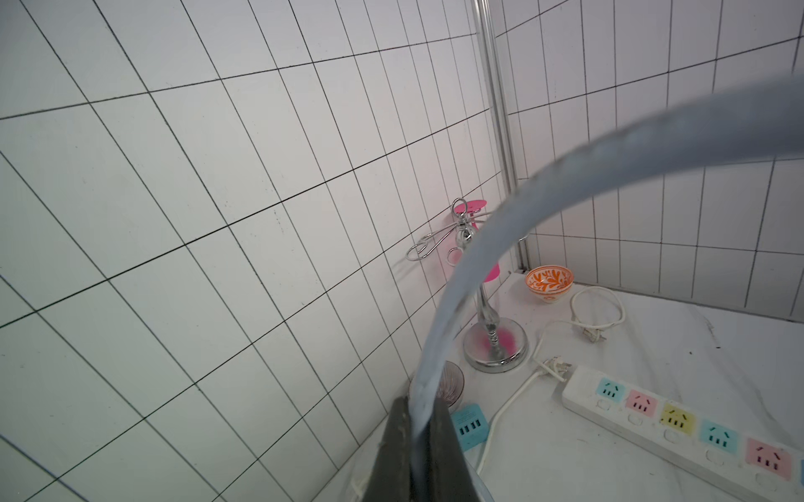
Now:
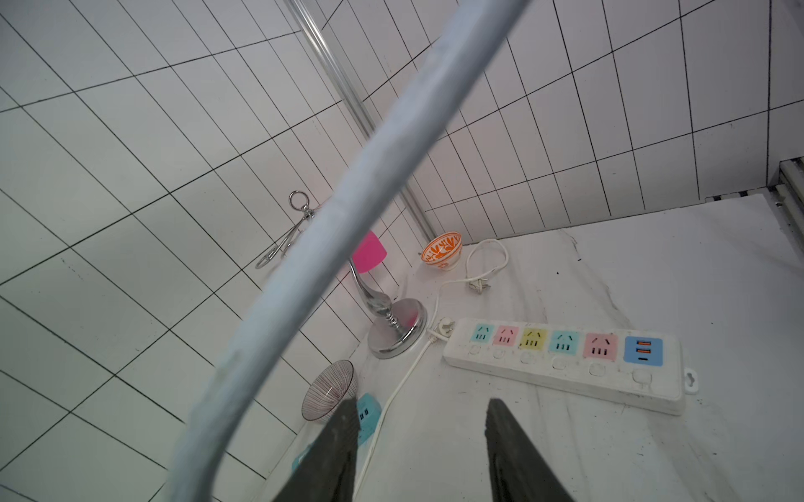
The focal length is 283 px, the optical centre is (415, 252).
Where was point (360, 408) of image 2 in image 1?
[469, 415]
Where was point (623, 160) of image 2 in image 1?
[790, 261]
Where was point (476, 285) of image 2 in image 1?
[592, 333]
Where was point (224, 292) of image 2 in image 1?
[368, 269]
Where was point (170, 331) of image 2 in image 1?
[326, 294]
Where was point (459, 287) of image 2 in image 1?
[568, 327]
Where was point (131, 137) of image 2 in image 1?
[339, 113]
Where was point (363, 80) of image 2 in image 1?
[518, 96]
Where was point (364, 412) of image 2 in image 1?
[476, 422]
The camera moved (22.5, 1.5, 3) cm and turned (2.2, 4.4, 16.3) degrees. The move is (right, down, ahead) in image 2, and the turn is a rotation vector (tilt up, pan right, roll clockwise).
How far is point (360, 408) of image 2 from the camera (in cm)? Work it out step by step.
Match in image 1: (469, 415)
Lens distortion: small, but non-square pixels can throw off triangulation
Depth ≈ 46.7 cm
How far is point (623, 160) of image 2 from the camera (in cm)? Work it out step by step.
Match in image 1: (790, 261)
Lens distortion: small
Without the rotation = (790, 261) rotated by (-2.2, -4.4, -16.3) degrees = (725, 178)
Shift in x = 725 - 623 = 102 px
Pixels from centre = 725 - 415 = 310 px
Depth = (focal length · move right - pixels from centre · move ahead) / shift = (283 · 22.5 - 310 · 3) / 102 = (6367.5 - 930) / 102 = 5437.5 / 102 = 53.3 cm
